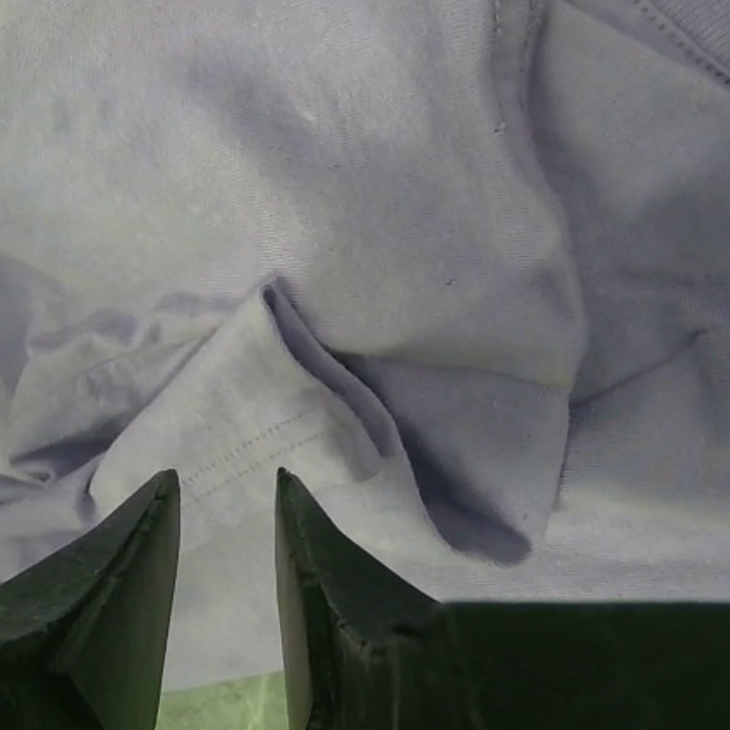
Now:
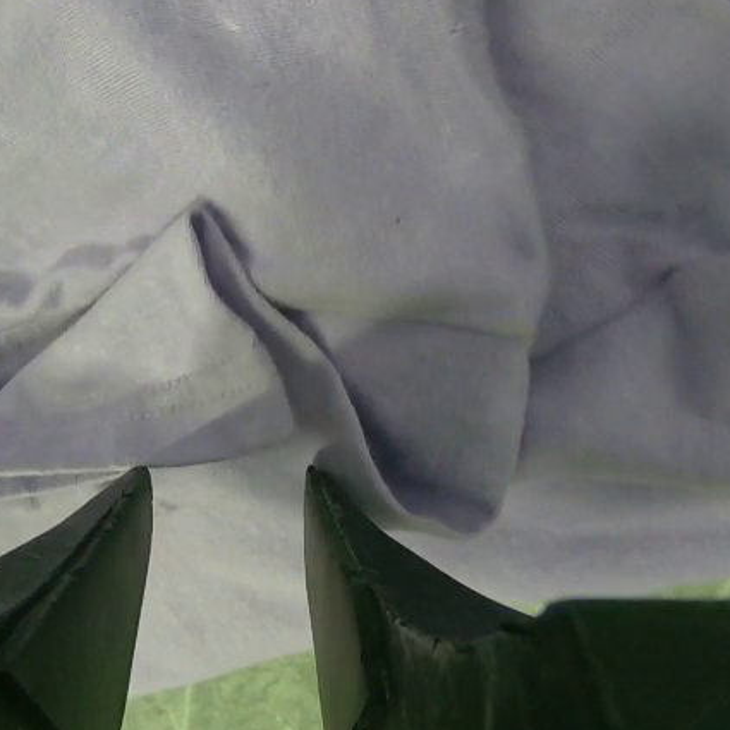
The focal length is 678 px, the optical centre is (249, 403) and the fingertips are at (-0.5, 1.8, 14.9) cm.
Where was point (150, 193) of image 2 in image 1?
[235, 252]
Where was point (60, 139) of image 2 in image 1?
[163, 206]
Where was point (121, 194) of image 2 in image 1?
[211, 253]
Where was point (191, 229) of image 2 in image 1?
[265, 303]
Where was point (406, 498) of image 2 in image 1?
[455, 526]
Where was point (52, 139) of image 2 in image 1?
[156, 206]
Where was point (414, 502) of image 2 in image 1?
[464, 529]
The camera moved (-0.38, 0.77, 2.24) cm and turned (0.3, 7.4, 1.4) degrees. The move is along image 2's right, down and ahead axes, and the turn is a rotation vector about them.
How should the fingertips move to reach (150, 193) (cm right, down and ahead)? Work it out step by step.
Match in image 1: (235, 252)
Lens distortion: small
With the camera's turn undone = (235, 252) rotated by (-0.3, -7.4, -1.4) degrees = (143, 255)
Disparity in y = 255 − 193 = 62 px
Pixels from centre = 255 − 403 = -148 px
Depth = (focal length × move down − pixels from centre × move ahead) / disparity = (678 × 0.77 − (-148) × 2.24) / 62 = (522.06 − (-331.52)) / 62 = 853.58 / 62 = 13.8 cm
Right of the camera = (x − centre x) × depth / focal length = (150 − 249) × 13.8 / 678 = -2.0 cm
Down from the camera = (y − centre y) × depth / focal length = (193 − 403) × 13.8 / 678 = -4.3 cm
From the fingertips = (right, down, depth) − fingertips = (-2.0, -4.3, 13.8) − (-0.5, 1.8, 14.9) = (-1.5, -6.1, -1.1) cm
Between the fingers? no
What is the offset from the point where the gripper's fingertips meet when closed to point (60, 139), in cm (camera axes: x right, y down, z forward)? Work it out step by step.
Match in image 1: (163, 206)
Lens distortion: small
With the camera's turn undone = (163, 206) rotated by (-0.3, -7.4, -1.4) degrees = (67, 208)
Disparity in y = 208 − 139 = 69 px
Pixels from centre = 208 − 403 = -195 px
Depth = (focal length × move down − pixels from centre × move ahead) / disparity = (678 × 0.77 − (-195) × 2.24) / 69 = (522.06 − (-436.8)) / 69 = 958.86 / 69 = 13.9 cm
Right of the camera = (x − centre x) × depth / focal length = (60 − 249) × 13.9 / 678 = -3.9 cm
Down from the camera = (y − centre y) × depth / focal length = (139 − 403) × 13.9 / 678 = -5.4 cm
From the fingertips = (right, down, depth) − fingertips = (-3.9, -5.4, 13.9) − (-0.5, 1.8, 14.9) = (-3.4, -7.2, -1.0) cm
Between the fingers? no
